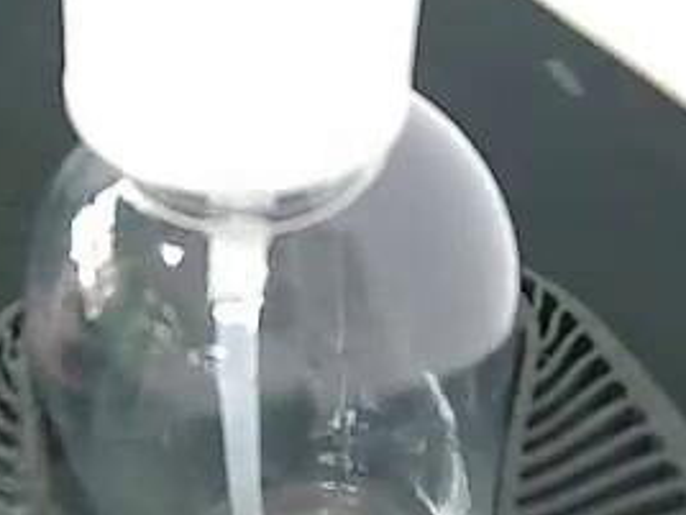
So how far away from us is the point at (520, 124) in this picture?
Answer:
~38.4 centimeters.
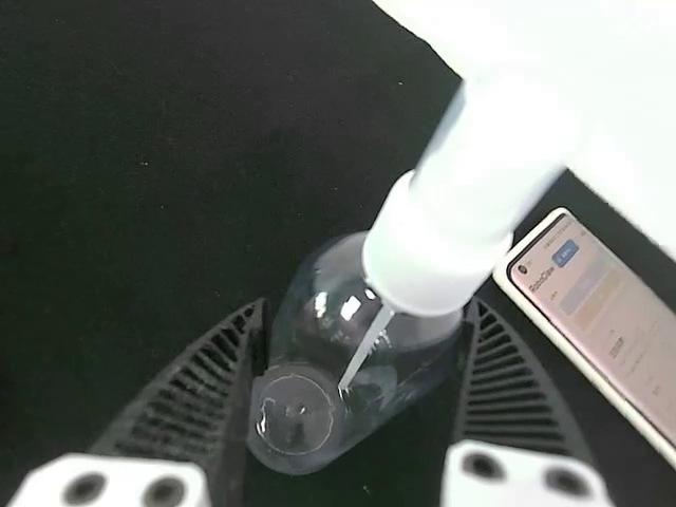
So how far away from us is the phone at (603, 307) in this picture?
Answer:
~24.9 centimeters.
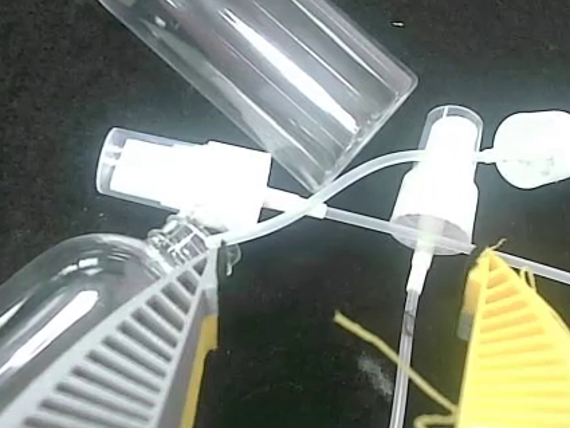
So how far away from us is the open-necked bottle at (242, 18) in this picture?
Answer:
~16.3 centimeters.
